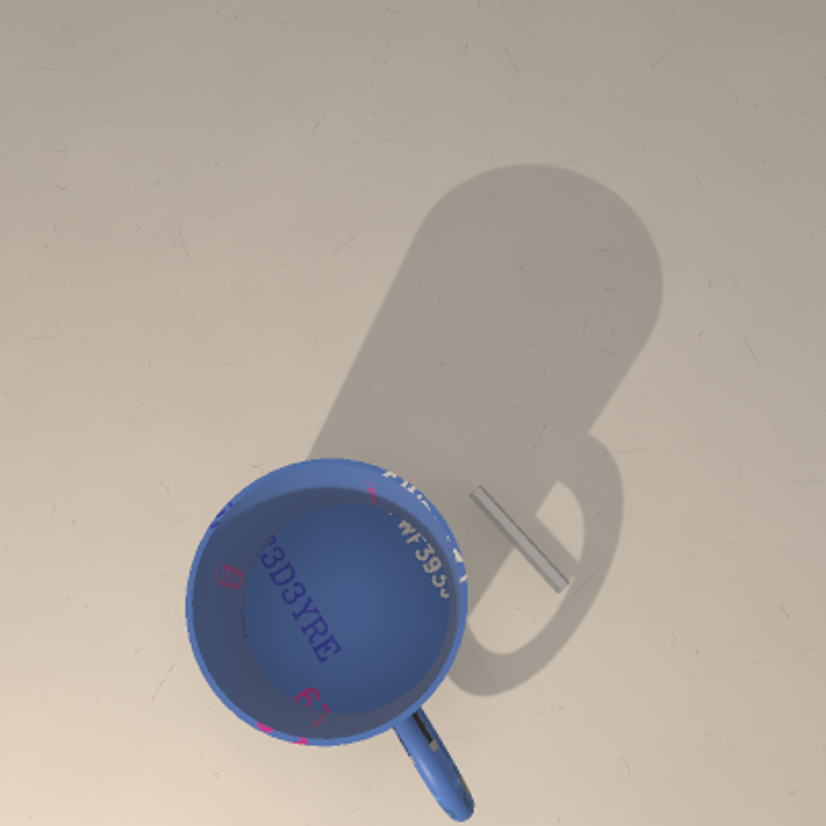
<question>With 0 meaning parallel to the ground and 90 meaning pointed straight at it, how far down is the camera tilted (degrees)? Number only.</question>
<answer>73</answer>
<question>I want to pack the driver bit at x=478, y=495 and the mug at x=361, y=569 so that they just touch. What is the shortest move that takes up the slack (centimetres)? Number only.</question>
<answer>2.6</answer>
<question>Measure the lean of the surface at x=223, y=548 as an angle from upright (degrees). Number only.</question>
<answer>0</answer>
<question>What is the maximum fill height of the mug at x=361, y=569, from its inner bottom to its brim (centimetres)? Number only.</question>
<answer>7.6</answer>
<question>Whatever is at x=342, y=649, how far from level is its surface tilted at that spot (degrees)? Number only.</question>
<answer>0</answer>
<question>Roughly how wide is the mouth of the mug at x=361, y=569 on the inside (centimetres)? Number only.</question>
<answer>8.9</answer>
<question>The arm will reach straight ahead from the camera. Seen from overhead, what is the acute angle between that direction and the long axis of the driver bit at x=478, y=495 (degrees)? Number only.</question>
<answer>41</answer>
